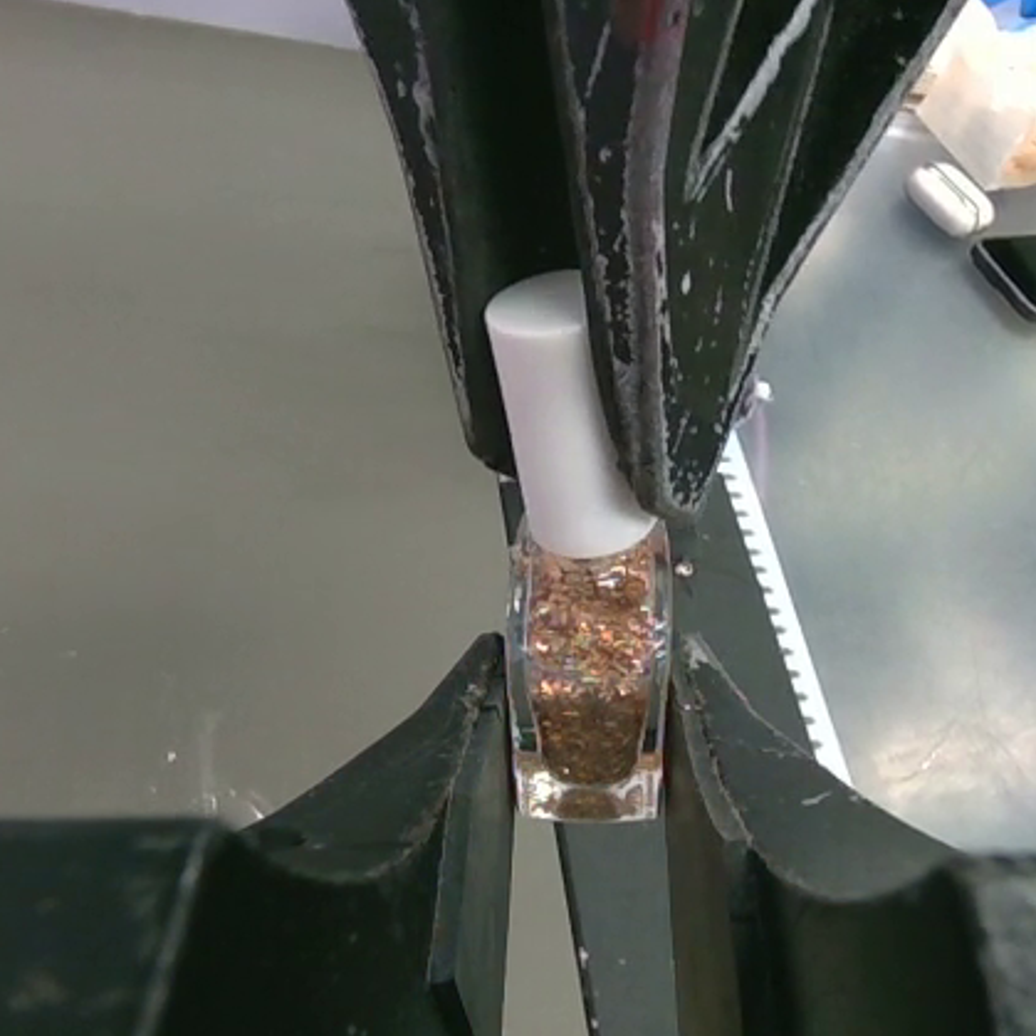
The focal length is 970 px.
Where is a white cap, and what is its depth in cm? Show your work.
Pixel: (584, 513)
Opposite edges: (518, 284), (602, 556)
Size in the image = √((602 - 518)² + (556 - 284)²) = 285 px
Real size ≈ 3.2 cm
Depth = focal length · real size / size in the image = 970 · 3.2 / 285 = 10.9 cm
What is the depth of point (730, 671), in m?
0.41
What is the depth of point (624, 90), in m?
0.08
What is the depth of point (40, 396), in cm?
39.8
